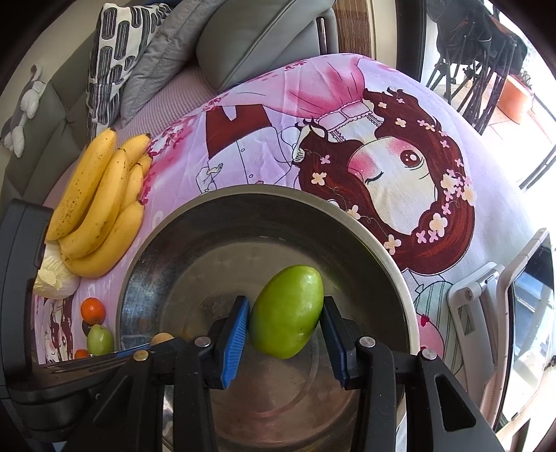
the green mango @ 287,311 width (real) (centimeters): 3.5
